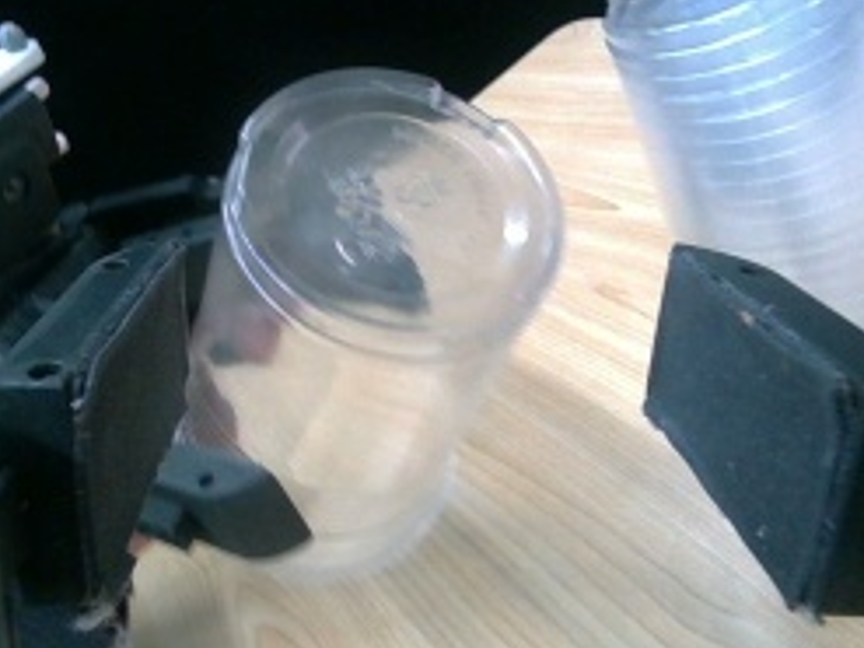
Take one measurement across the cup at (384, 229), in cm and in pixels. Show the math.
Real span ~ 7.0 cm
Edge pixels: (269, 466), (449, 99)
Apparent span = sqrt((449 - 269)**2 + (466 - 99)**2) = 409 px
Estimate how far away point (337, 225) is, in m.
0.108
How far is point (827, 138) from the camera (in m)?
0.143
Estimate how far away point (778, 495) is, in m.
0.077
